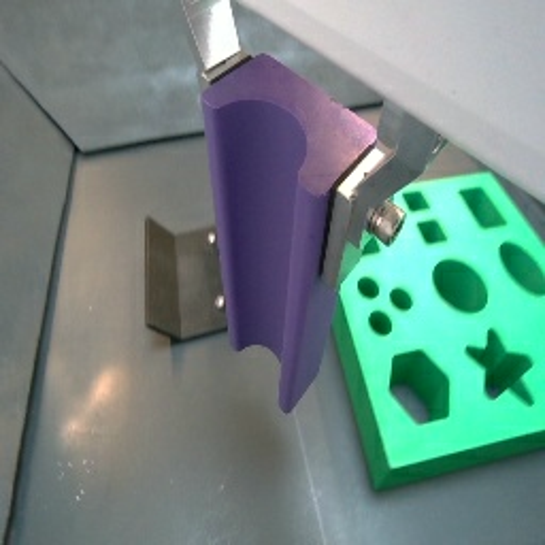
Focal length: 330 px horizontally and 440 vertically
* **distance camera to the spot at pixel x=141, y=322:** 36.8cm
* **closer to viewer the spot at pixel x=152, y=213 vs the spot at pixel x=262, y=235:** the spot at pixel x=262, y=235
* **farther object (the spot at pixel x=348, y=81 | the spot at pixel x=284, y=118):** the spot at pixel x=348, y=81
